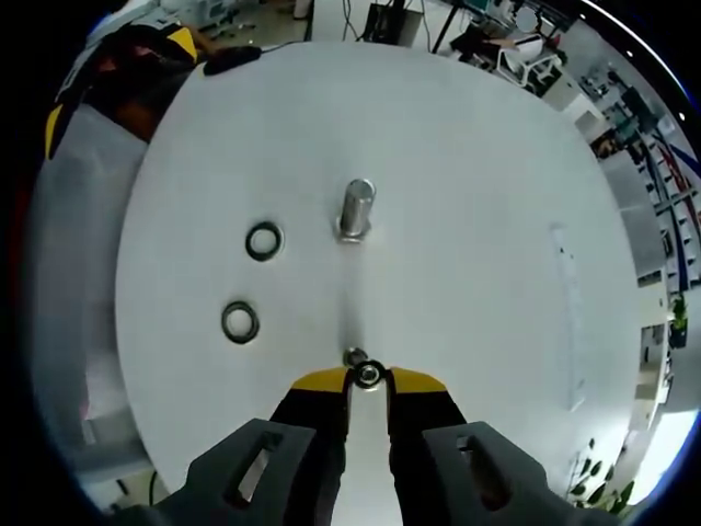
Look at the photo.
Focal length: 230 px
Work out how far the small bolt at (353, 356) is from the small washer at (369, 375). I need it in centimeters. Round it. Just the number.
7
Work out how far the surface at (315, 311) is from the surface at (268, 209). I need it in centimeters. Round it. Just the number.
10
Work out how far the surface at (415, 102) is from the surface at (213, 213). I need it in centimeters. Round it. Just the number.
30
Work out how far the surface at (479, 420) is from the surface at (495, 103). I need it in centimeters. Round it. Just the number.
52
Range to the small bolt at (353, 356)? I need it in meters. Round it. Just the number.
0.17
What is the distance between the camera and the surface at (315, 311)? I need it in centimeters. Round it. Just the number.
18
